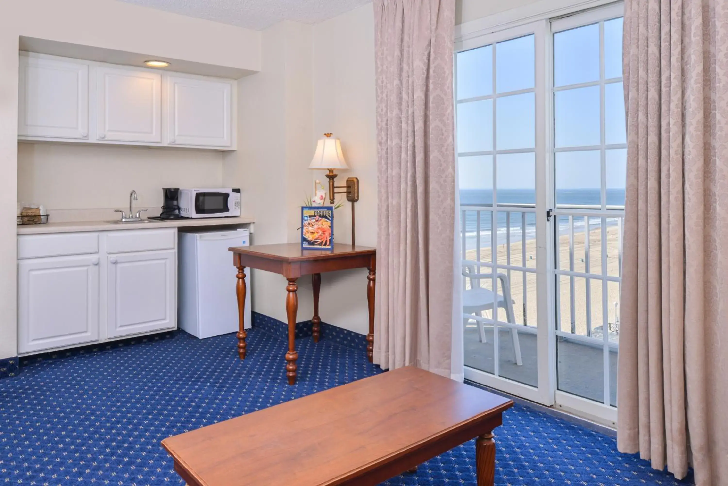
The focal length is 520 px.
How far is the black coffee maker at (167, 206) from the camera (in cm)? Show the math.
Opposite edges: (164, 187), (164, 220)
Physical span ≈ 26.5 cm
Apparent span = 220 - 187 = 33 px
Distance from the camera = focal length × physical span / apparent span = 520 × 26.5 / 33 = 417.6 cm
